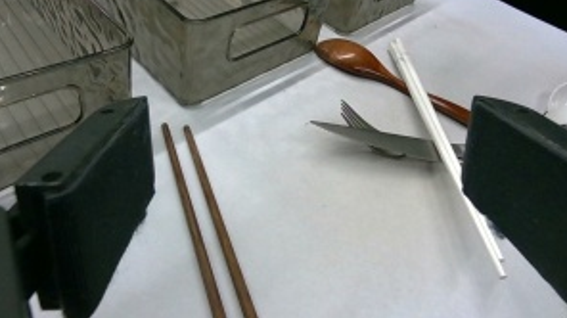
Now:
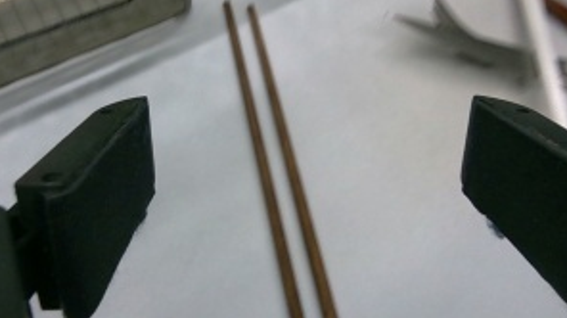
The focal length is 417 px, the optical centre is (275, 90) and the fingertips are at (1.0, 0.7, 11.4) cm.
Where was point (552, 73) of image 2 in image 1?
[452, 158]
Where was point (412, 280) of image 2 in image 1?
out of view
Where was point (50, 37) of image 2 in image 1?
out of view
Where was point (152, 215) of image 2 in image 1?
out of view
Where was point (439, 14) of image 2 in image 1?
[347, 117]
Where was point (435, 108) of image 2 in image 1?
[359, 197]
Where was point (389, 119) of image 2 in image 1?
[319, 211]
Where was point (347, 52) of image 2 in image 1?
[275, 157]
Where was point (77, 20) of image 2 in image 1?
[21, 144]
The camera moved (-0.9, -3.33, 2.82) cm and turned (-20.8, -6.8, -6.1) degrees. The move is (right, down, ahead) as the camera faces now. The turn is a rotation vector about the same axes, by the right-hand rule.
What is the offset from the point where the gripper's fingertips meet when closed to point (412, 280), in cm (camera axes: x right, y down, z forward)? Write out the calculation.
Same point in image 1: out of view, so can't triangulate
Estimated depth: about 20.2 cm
Right of the camera = (x - centre x) * depth / focal length = (412 - 275) * 20.2 / 417 = 6.6 cm
Down from the camera = (y - centre y) * depth / focal length = (280 - 90) * 20.2 / 417 = 9.2 cm
From the fingertips = (right, down, depth) - fingertips = (6.6, 9.2, 20.2) - (1.0, 0.7, 11.4) = (5.6, 8.5, 8.8) cm
Between the fingers? no
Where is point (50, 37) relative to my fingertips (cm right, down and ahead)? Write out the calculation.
Same point in image 1: out of view, so can't triangulate
Estimated depth: about 20.0 cm
Right of the camera = (x - centre x) * depth / focal length = (50 - 275) * 20.0 / 417 = -10.8 cm
Down from the camera = (y - centre y) * depth / focal length = (37 - 90) * 20.0 / 417 = -2.5 cm
From the fingertips = (right, down, depth) - fingertips = (-10.8, -2.5, 20.0) - (1.0, 0.7, 11.4) = (-11.8, -3.2, 8.6) cm
Between the fingers? no
